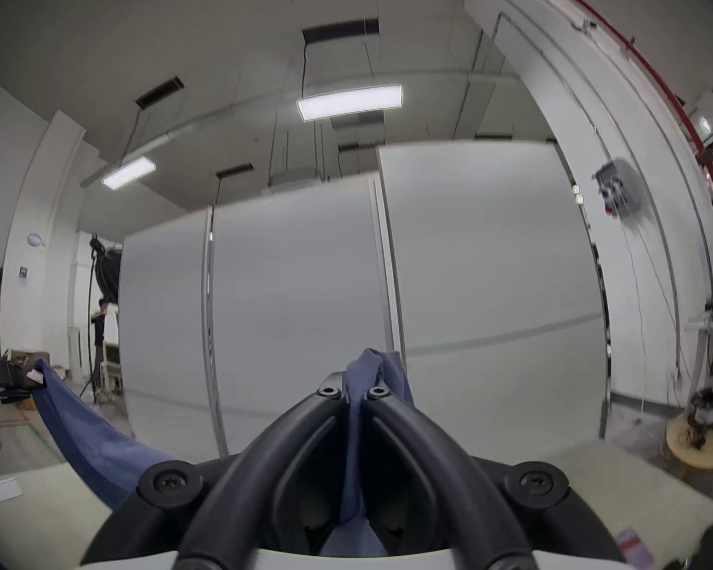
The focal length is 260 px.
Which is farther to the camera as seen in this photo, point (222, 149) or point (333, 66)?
point (222, 149)

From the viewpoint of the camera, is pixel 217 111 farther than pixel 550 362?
Yes

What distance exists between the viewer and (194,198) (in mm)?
7320

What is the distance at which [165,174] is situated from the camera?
5.74m

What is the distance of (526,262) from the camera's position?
1133 mm

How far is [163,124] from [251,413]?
231.66 inches

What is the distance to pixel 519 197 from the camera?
3.883 ft

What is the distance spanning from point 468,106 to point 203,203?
8.53 m

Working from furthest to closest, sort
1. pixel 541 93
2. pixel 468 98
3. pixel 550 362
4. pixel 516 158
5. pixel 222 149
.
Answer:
pixel 222 149 > pixel 468 98 > pixel 541 93 > pixel 516 158 > pixel 550 362

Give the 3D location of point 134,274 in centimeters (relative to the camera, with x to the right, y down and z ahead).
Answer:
(-160.2, -5.0, 144.8)

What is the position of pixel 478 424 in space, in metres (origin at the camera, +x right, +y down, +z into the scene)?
(0.575, 0.668, 1.053)

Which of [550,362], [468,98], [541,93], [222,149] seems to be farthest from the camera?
[222,149]

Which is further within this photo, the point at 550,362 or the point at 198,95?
the point at 198,95

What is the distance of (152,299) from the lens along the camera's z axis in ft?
4.57

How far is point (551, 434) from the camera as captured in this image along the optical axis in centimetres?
98.1

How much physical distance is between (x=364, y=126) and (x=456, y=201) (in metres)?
5.35

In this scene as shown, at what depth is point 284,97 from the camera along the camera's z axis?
10.249ft

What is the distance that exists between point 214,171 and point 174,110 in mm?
2629

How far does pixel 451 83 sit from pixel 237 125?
4.72m

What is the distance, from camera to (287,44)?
115.23 inches

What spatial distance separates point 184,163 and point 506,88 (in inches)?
313.70

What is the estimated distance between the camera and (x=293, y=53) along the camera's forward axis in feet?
10.16

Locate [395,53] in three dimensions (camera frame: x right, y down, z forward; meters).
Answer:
(0.677, -3.855, 3.188)
